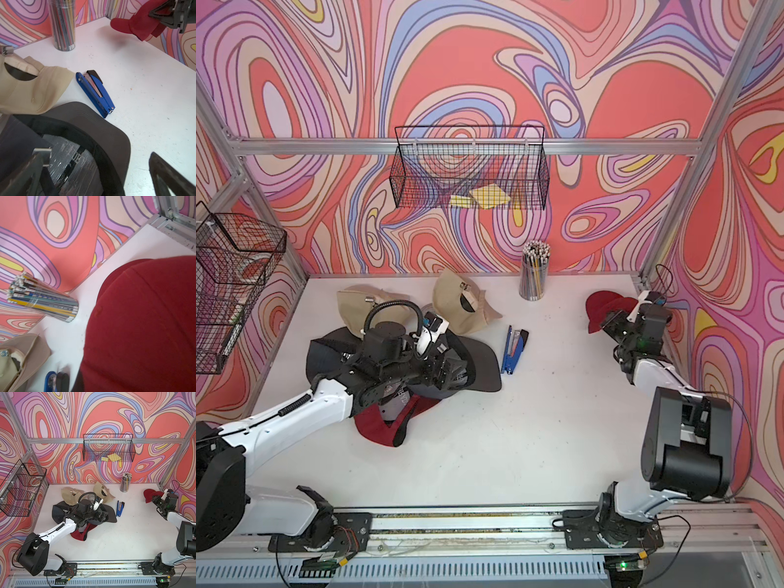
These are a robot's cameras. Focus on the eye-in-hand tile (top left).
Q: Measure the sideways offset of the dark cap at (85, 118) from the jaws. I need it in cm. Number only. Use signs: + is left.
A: 2.0
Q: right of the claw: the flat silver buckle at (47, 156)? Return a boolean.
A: False
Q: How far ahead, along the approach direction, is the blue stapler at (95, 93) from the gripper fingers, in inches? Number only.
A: 8.6
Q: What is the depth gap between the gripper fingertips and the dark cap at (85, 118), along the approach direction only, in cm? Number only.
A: 15.4
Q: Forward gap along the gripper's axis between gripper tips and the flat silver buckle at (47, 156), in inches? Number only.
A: 1.0
